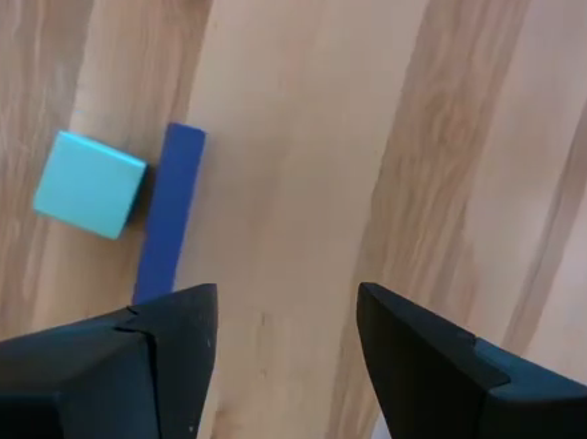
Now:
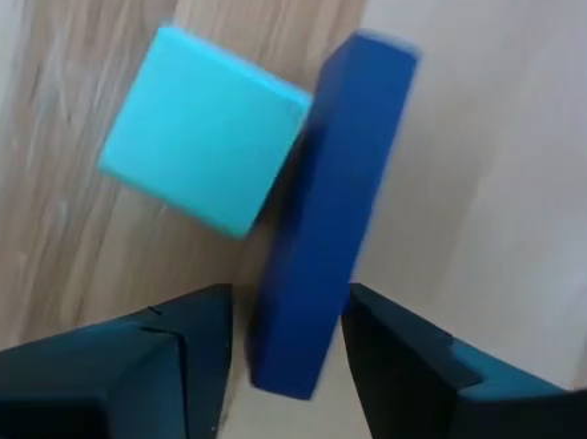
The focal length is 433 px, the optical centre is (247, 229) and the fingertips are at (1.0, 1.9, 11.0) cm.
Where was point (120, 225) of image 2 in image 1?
[54, 232]
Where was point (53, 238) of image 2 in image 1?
[13, 244]
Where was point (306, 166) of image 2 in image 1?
[150, 198]
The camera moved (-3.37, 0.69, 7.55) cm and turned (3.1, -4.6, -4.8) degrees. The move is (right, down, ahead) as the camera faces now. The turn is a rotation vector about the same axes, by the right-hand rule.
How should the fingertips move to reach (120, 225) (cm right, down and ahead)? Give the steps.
Match in image 1: (54, 232)
Lens distortion: small
Without the rotation = (54, 232) rotated by (-3.1, 4.6, 4.8) degrees = (94, 241)
Disparity in x = 94 - 120 = -26 px
Pixels from centre = 94 - 247 = -153 px
Depth = (focal length * move right - pixels from centre * move ahead) / disparity = (433 * (-3.37) - (-153) * 7.55) / (-26) = (-1459.21 - (-1155.15)) / (-26) = -304.06 / (-26) = 11.7 cm
Right of the camera = (x - centre x) * depth / focal length = (120 - 247) * 11.7 / 433 = -3.4 cm
Down from the camera = (y - centre y) * depth / focal length = (225 - 229) * 11.7 / 433 = -0.1 cm
Offset = (right, down, depth) - fingertips = (-3.4, -0.1, 11.7) - (1.0, 1.9, 11.0) = (-4.4, -2.0, 0.7) cm
Between the fingers? maybe
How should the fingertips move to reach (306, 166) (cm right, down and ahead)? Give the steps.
Match in image 1: (150, 198)
Lens distortion: small
Without the rotation = (150, 198) rotated by (-3.1, 4.6, 4.8) degrees = (188, 215)
Disparity in x = 188 - 306 = -118 px
Pixels from centre = 188 - 247 = -59 px
Depth = (focal length * move right - pixels from centre * move ahead) / disparity = (433 * (-3.37) - (-59) * 7.55) / (-118) = (-1459.21 - (-445.45)) / (-118) = -1013.76 / (-118) = 8.6 cm
Right of the camera = (x - centre x) * depth / focal length = (306 - 247) * 8.6 / 433 = 1.2 cm
Down from the camera = (y - centre y) * depth / focal length = (166 - 229) * 8.6 / 433 = -1.3 cm
Offset = (right, down, depth) - fingertips = (1.2, -1.3, 8.6) - (1.0, 1.9, 11.0) = (0.2, -3.2, -2.4) cm
Between the fingers? no
